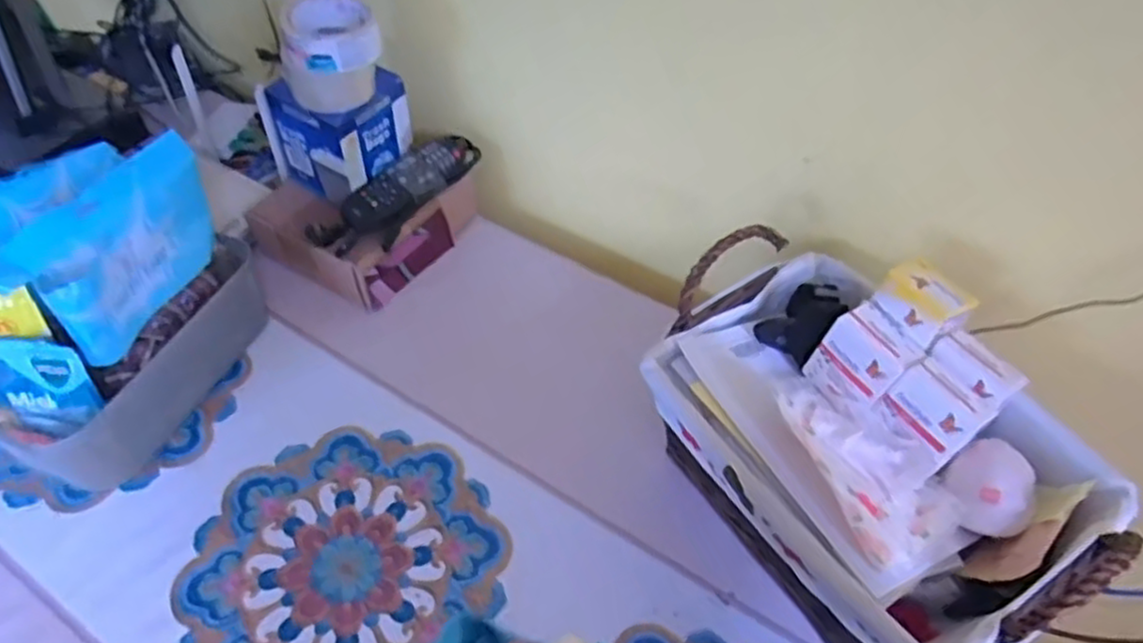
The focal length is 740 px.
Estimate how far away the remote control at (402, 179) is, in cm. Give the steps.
Opposite edges: (350, 227), (469, 140)
Real size across the line of sight ~ 17.4 cm
Apparent size = sqrt((469 - 350)**2 + (227 - 140)**2) = 147 px
Distance = focal length * real size / apparent size = 740 * 17.4 / 147 = 87.6 cm
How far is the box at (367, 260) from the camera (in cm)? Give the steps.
Opposite edges: (247, 220), (477, 211)
Real size across the line of sight ~ 28.4 cm
Apparent size = sqrt((477 - 247)**2 + (220 - 211)**2) = 230 px
Distance = focal length * real size / apparent size = 740 * 28.4 / 230 = 91.4 cm
